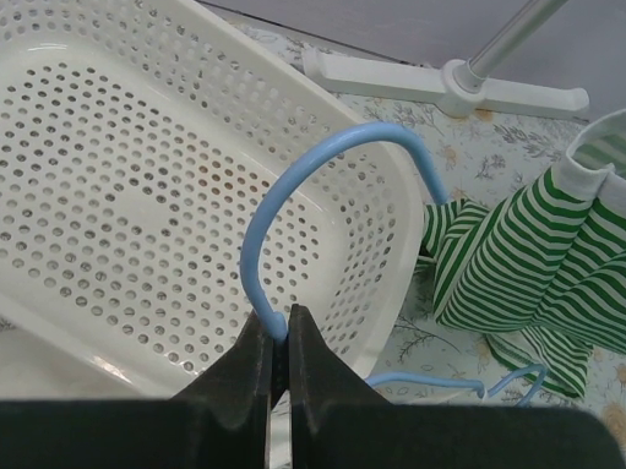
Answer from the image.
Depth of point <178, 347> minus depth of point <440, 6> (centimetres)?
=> Depth difference is -18.4 cm.
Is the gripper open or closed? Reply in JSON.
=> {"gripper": "closed"}
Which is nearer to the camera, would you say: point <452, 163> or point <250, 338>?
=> Should be point <250, 338>.
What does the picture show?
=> A black gripper holds a bent blue rod, like part of a hanger, above a white basket full of holes, with green-and-white striped fabric and a white stand nearby.
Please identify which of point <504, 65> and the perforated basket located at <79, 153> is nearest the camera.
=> The perforated basket located at <79, 153> is the nearer one.
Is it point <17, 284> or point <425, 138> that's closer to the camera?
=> Point <17, 284> is nearer the lens.
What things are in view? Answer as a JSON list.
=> ["white perforated basket", "bent blue rod", "green-and-white striped fabric", "white stand with a pole", "black gripper", "speckled floor"]
